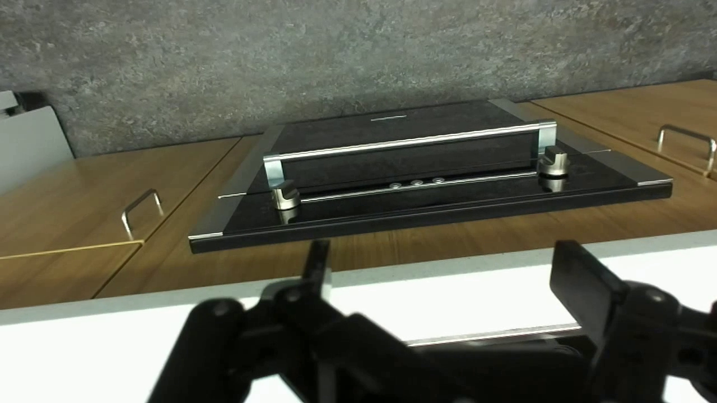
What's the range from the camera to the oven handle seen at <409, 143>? Close to 0.635 m.
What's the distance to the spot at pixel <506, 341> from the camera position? Depth: 0.398 m.
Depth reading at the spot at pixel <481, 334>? Looks like 0.395 m.
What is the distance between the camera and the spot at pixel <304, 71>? It's 1.166 m away.
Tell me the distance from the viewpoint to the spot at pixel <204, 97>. 1.201 m, roughly.
